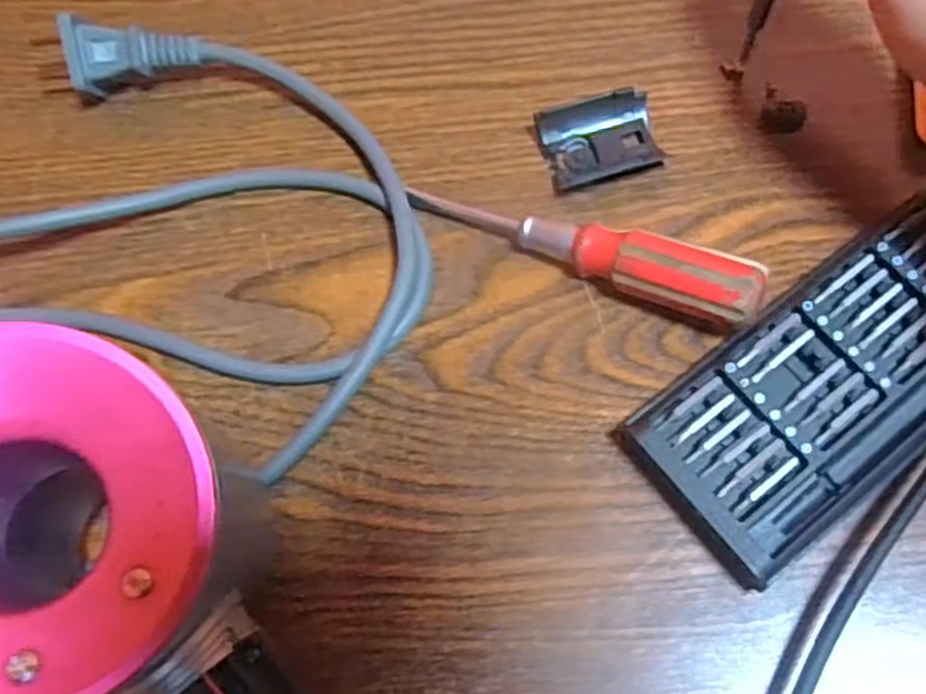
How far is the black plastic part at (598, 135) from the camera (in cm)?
30.6
